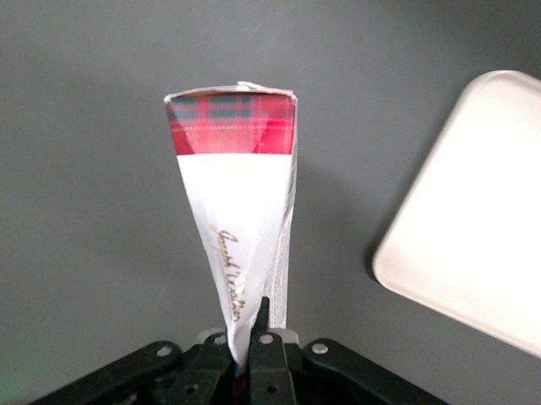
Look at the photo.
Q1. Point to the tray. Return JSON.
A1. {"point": [473, 228]}

